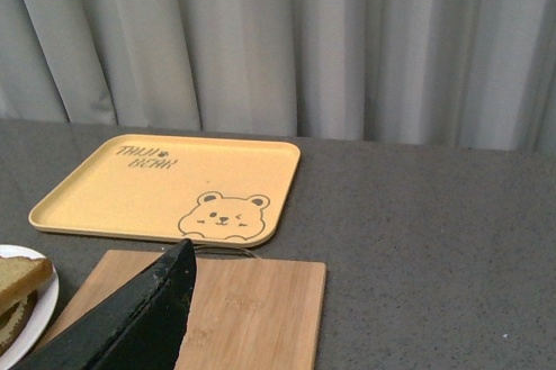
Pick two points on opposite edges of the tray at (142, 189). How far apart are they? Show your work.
True size ~ 31.1 cm
Edge pixels: (58, 183), (286, 196)
Size in the image = sqrt((286 - 58)**2 + (196 - 183)**2) = 228 px
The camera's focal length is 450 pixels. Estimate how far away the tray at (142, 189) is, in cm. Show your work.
Distance from the camera = focal length * true size / size in the image = 450 * 31.1 / 228 = 61.4 cm
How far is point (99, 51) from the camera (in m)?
0.721
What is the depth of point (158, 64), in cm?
68.4
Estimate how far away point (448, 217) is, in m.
0.556
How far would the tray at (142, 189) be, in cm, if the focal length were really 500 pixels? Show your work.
Distance from the camera = focal length * true size / size in the image = 500 * 31.1 / 228 = 68.2 cm
